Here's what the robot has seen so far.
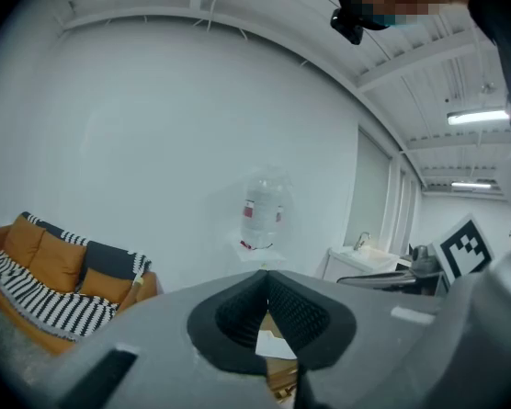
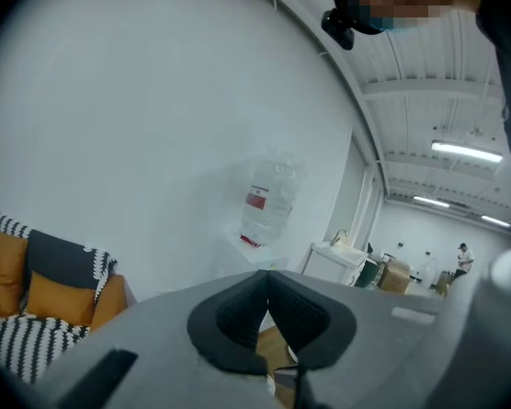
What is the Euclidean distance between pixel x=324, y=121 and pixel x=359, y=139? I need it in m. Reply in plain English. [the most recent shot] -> They're about 1.48 meters apart.
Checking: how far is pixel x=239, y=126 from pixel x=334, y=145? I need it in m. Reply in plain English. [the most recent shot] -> Best guess: 1.10 meters.
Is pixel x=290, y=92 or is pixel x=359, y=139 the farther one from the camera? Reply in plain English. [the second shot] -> Pixel x=359, y=139.
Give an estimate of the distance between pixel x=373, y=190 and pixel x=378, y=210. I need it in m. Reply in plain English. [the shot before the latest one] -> My estimate is 0.42 meters.
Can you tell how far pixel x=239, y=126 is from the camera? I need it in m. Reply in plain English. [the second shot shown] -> It's roughly 0.71 meters from the lens.
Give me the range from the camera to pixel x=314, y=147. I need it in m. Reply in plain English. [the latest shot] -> Roughly 1.10 meters from the viewpoint.
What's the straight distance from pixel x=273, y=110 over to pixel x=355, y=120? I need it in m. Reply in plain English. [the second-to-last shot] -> That's roughly 1.25 meters.
